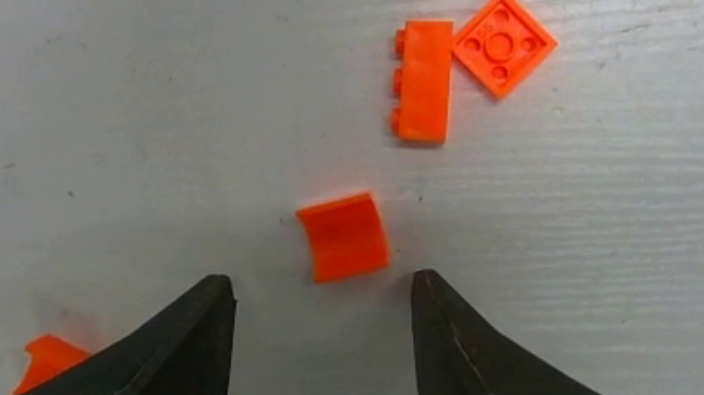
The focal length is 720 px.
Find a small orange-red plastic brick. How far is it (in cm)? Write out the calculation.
Pixel: (345, 228)
Edge pixels: (334, 200), (354, 275)
Apparent size = sqrt((354 - 334)**2 + (275 - 200)**2) = 78 px
Real size ~ 1.6 cm
Distance from the camera = focal length * real size / apparent size = 720 * 1.6 / 78 = 14.8 cm
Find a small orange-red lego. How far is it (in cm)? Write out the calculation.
Pixel: (425, 42)
Edge pixels: (417, 140), (426, 20)
Apparent size = sqrt((426 - 417)**2 + (140 - 20)**2) = 120 px
Real size ~ 2.4 cm
Distance from the camera = focal length * real size / apparent size = 720 * 2.4 / 120 = 14.4 cm
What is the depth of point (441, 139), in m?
0.14
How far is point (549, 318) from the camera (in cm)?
15.0
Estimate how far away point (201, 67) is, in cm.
15.4
